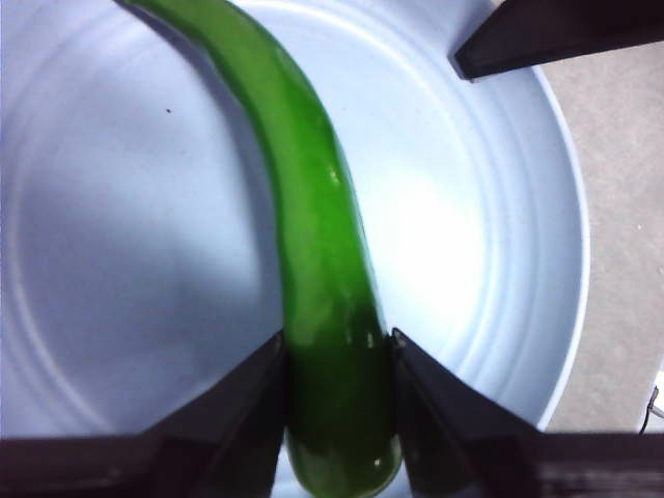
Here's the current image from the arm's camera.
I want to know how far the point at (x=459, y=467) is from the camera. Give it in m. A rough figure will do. I'd estimate 0.08 m.
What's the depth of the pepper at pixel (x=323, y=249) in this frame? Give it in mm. Close to 127 mm.
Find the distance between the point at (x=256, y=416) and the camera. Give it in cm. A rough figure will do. The camera is 9 cm from the point at (x=256, y=416).
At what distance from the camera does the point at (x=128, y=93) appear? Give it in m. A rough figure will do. Roughly 0.17 m.
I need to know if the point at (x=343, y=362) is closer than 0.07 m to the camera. No.
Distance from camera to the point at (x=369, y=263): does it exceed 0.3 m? No.
